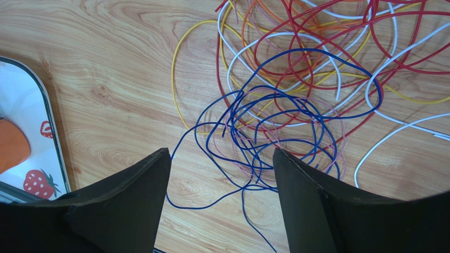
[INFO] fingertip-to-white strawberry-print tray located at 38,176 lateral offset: left 34.1cm
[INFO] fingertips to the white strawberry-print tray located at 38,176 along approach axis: 11.0cm
